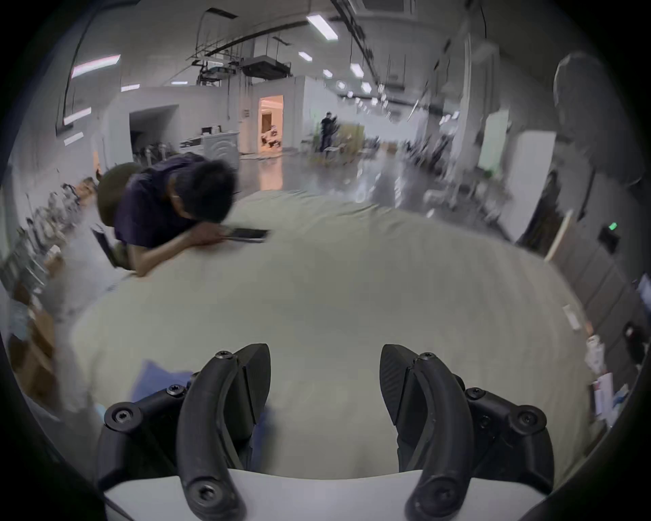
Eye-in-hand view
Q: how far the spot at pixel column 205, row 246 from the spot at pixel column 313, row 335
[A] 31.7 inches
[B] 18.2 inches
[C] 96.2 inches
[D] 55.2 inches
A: B
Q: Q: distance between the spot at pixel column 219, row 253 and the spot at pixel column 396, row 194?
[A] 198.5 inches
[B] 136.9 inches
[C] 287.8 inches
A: B
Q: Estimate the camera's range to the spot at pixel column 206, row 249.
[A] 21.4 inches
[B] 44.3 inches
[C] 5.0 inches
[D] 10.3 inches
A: A
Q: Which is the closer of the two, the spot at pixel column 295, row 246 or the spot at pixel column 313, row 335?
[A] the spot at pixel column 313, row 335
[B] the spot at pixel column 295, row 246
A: A
